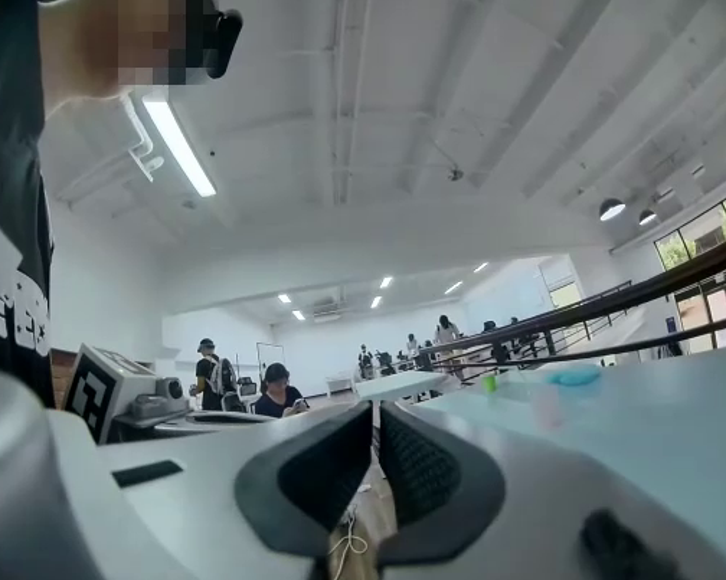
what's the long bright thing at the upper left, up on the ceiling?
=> tube light fixture
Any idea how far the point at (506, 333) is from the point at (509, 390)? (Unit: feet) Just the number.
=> 1.9
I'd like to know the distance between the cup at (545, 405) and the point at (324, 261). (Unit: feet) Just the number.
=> 9.9
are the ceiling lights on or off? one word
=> on
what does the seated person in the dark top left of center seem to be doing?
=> looking at something in their hands
